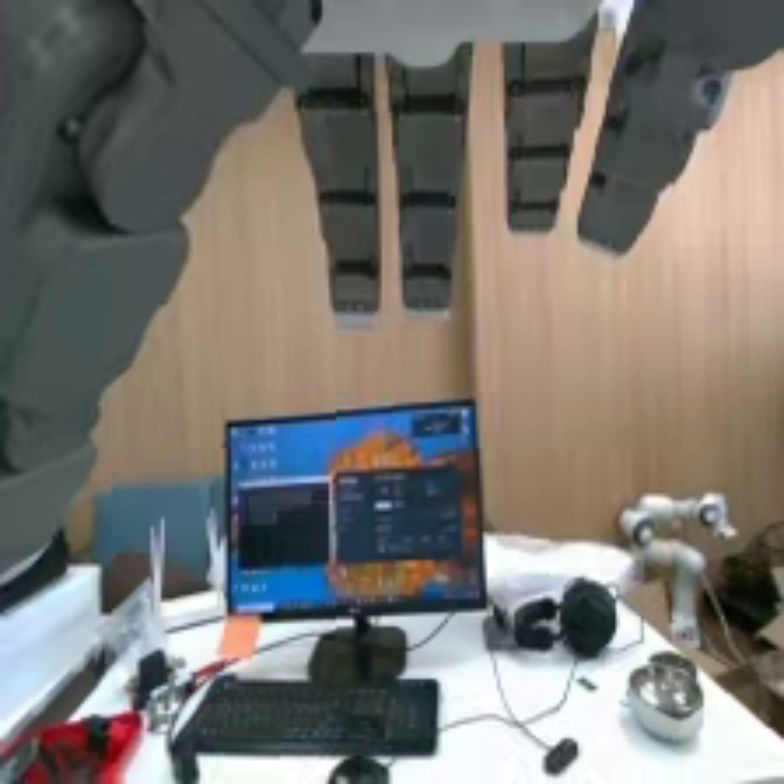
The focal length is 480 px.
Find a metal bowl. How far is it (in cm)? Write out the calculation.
Location: (666, 705)
Edge pixels: (631, 701), (701, 701)
Span in pixels = 701 - 631 = 70 px
Actual span: about 10.4 cm
Depth = focal length * actual span / span in pixels = 480 * 10.4 / 70 = 71.3 cm
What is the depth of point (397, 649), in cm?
100.4
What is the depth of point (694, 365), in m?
2.792
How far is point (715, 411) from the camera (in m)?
2.810
